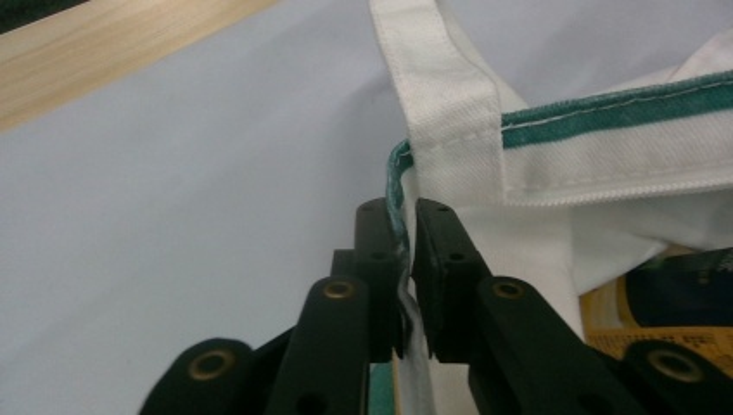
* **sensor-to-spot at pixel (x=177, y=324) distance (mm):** 154
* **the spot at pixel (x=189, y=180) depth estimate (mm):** 173
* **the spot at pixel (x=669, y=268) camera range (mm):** 148
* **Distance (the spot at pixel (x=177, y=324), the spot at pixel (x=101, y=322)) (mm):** 29
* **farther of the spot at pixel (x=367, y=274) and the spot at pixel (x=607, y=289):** spot at pixel (x=607, y=289)
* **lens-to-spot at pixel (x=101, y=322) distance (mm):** 149
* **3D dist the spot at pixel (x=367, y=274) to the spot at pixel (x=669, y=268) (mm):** 140
